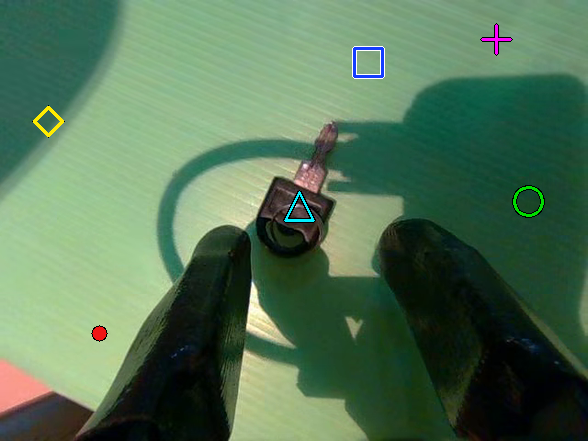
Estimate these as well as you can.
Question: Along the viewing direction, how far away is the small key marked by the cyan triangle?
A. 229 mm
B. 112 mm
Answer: B.

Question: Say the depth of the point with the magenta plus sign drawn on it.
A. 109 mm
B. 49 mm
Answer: A.

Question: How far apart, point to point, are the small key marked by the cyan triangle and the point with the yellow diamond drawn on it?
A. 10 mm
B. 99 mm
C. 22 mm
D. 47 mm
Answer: B.

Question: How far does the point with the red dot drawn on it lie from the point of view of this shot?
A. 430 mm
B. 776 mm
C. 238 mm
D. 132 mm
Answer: D.

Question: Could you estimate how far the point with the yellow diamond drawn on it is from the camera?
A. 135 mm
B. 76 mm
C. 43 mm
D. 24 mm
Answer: A.

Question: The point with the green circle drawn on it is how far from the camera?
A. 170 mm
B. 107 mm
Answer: B.

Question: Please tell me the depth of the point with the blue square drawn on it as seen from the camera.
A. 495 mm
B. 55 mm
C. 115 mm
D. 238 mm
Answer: C.

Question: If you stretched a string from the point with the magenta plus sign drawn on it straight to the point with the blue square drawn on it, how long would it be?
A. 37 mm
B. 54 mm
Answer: A.

